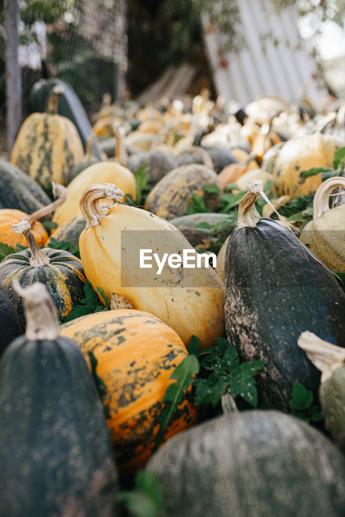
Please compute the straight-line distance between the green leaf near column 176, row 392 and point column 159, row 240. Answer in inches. About 12.3 inches.
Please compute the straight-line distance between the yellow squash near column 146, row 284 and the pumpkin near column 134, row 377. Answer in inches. About 8.8 inches.
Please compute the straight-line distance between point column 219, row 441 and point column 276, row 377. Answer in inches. About 7.1 inches.
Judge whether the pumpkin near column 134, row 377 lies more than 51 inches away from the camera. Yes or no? No
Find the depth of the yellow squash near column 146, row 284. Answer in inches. The camera is 36.9 inches from the yellow squash near column 146, row 284.
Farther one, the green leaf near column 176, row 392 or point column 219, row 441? It's the green leaf near column 176, row 392.
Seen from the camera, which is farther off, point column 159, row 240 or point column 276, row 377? Point column 159, row 240 is farther.
